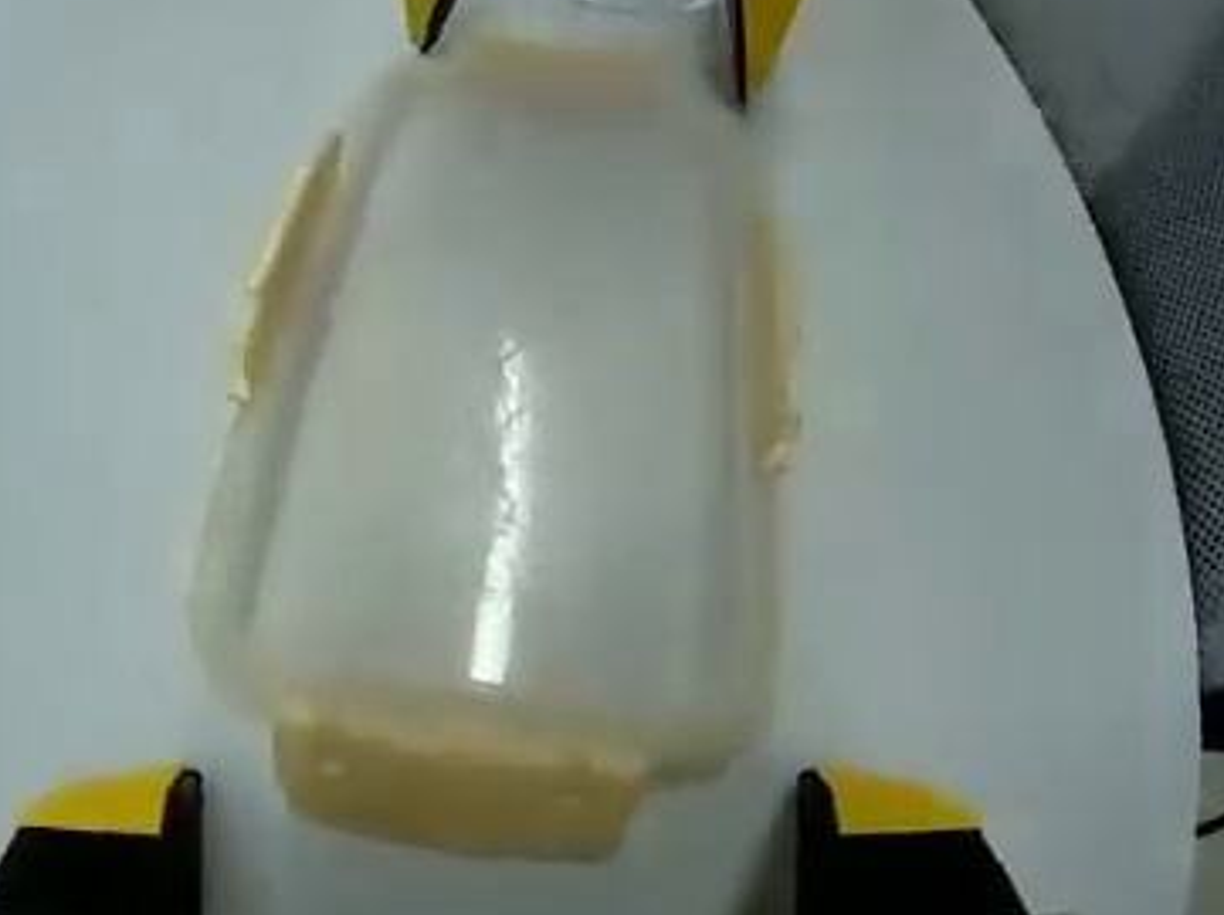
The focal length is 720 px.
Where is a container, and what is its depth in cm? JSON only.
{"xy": [489, 571], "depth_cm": 13.6}
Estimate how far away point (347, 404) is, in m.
0.150
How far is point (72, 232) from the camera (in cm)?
17.2
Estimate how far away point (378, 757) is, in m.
0.116
